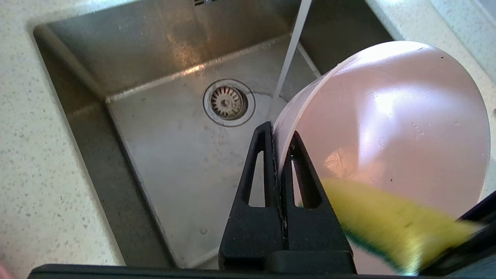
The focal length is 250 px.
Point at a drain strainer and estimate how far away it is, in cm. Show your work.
Location: (228, 97)
Edge pixels: (203, 103), (254, 103)
Size in the image = 254 − 203 = 51 px
Physical size ≈ 11.3 cm
Distance = focal length × physical size / size in the image = 250 × 11.3 / 51 = 55.4 cm
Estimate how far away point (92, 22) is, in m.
0.335
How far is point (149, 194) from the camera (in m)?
0.468
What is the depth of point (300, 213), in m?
0.083
